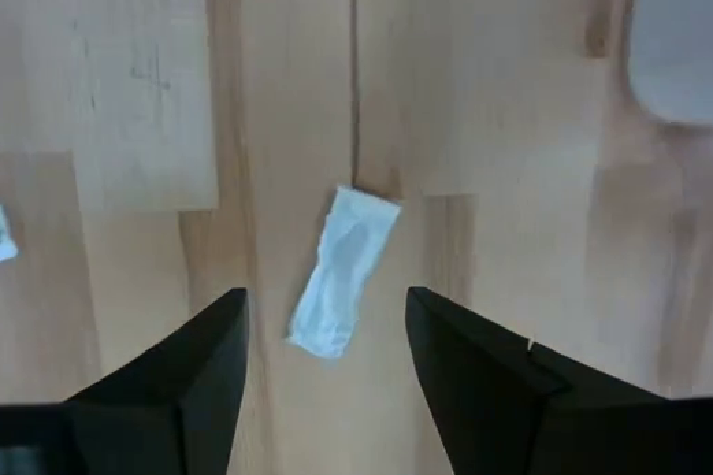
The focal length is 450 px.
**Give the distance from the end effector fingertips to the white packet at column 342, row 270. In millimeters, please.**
45

